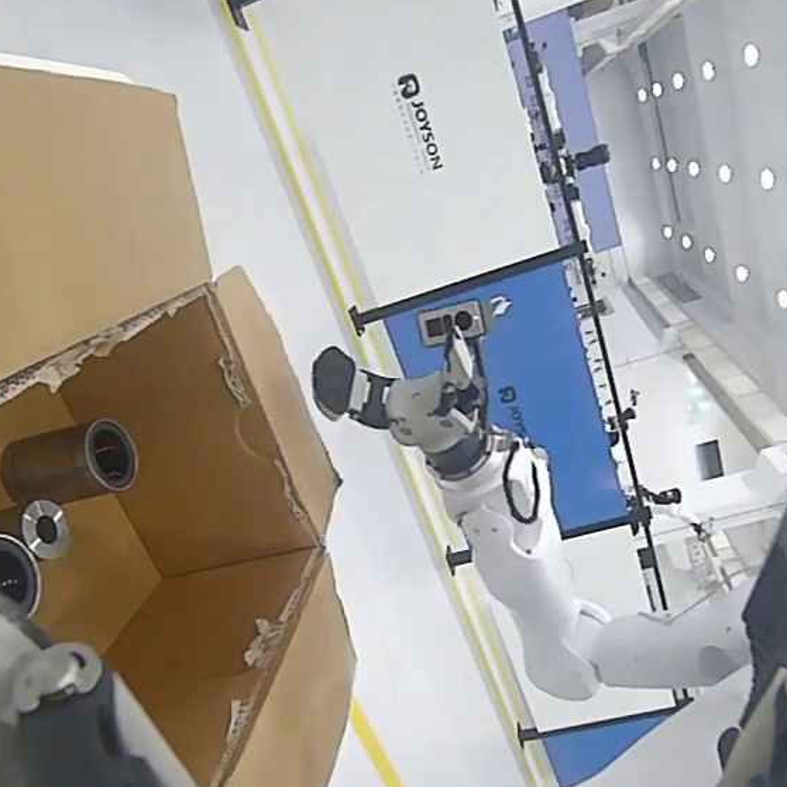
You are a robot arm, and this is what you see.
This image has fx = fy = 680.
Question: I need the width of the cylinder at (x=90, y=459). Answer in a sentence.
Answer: To fit around the cylinder at (x=90, y=459), the fingers should spread 1.9 inches.

